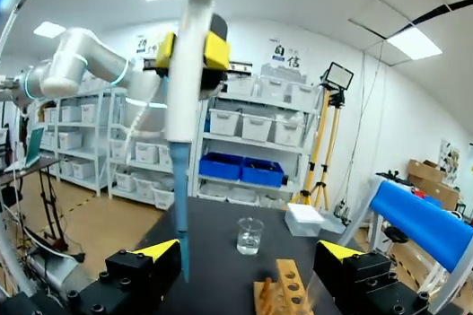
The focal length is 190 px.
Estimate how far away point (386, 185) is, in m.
0.332
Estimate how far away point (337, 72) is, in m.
1.401
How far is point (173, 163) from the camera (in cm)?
14.1
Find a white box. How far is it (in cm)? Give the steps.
Location: (223, 119)
Opposite edges: (210, 121), (236, 124)
Apparent size = √((236 - 210)² + (124 - 121)²) = 26 px
Actual size ≈ 25.0 cm
Depth = focal length × actual size / apparent size = 190 × 25.0 / 26 = 182.7 cm
